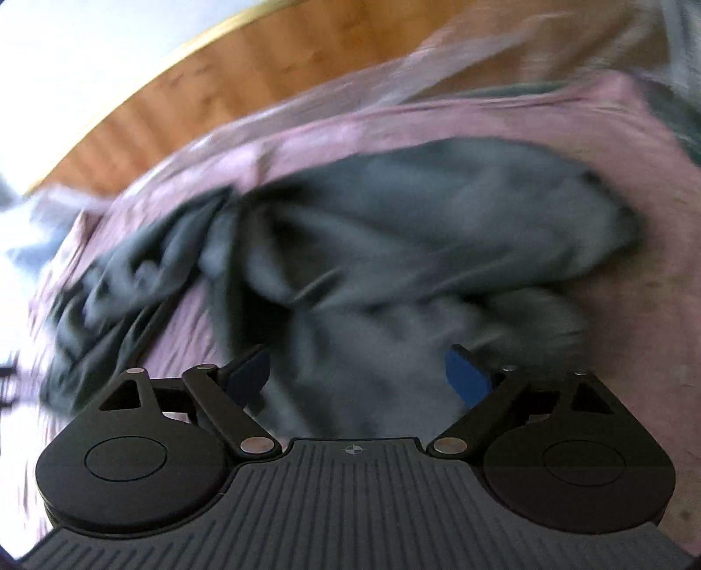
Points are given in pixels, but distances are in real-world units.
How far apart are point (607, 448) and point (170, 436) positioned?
0.093m

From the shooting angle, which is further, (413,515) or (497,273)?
(497,273)

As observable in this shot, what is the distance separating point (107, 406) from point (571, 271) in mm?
272

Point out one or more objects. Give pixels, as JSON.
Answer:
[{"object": "sheet", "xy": [482, 119]}]

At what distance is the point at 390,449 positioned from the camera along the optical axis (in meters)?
0.059

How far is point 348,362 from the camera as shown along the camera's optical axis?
0.227 meters

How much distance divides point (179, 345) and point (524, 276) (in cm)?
32.2

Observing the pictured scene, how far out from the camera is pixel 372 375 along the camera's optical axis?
0.216m

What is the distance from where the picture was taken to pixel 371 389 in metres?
0.211

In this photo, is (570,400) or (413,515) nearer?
(413,515)

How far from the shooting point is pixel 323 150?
41.8 cm

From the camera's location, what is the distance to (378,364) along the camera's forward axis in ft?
0.717

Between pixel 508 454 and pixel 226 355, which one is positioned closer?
pixel 508 454

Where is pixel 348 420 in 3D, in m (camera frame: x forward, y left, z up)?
(0.202, 0.006, -0.083)

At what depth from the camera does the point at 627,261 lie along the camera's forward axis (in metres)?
0.194

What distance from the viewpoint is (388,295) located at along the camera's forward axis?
25.0 centimetres

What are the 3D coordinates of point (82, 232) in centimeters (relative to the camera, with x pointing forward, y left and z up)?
(56.4, 65.4, 14.4)

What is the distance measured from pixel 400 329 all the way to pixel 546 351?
0.103 meters
